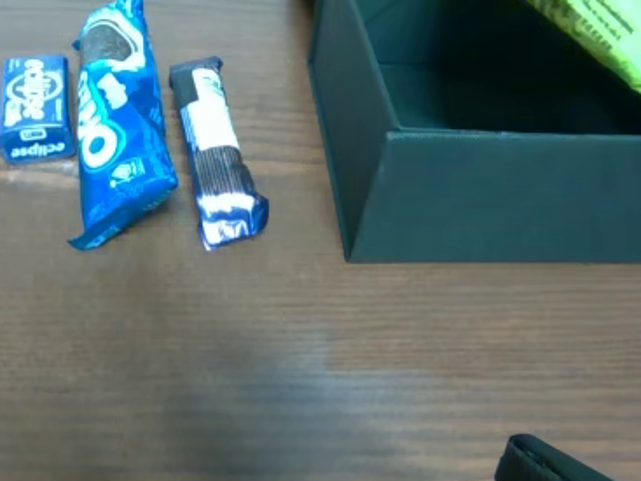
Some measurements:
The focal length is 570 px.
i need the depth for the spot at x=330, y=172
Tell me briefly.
Maybe 0.324 m.

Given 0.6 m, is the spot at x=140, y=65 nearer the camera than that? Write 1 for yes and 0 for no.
1

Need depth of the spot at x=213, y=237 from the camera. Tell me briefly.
About 0.273 m.

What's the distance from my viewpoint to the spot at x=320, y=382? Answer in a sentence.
I'd say 0.240 m.

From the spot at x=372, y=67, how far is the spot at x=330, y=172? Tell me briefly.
About 0.082 m apart.

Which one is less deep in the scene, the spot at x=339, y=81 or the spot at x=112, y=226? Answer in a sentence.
The spot at x=112, y=226 is nearer.

